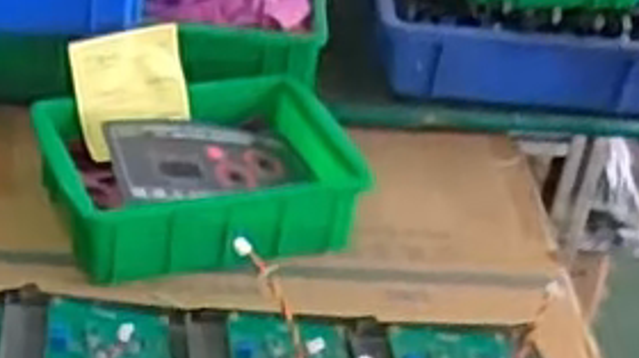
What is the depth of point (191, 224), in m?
1.053
